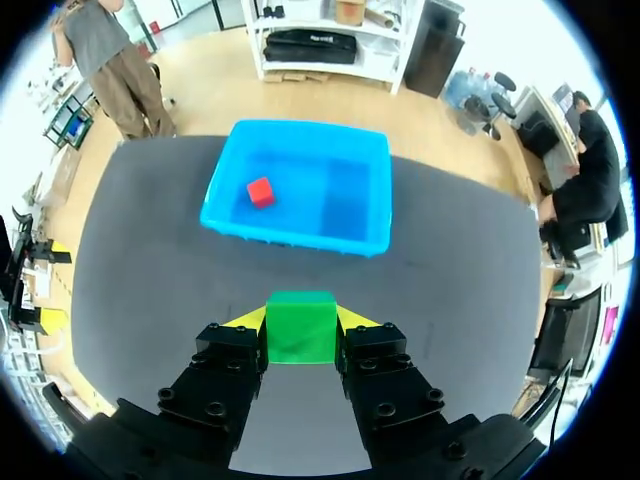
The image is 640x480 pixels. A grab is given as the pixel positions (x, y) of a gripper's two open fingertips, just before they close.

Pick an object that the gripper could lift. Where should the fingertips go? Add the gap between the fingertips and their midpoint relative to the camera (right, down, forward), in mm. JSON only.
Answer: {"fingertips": [[247, 203], [279, 190]], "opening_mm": 52, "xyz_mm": [-67, -54, 308]}

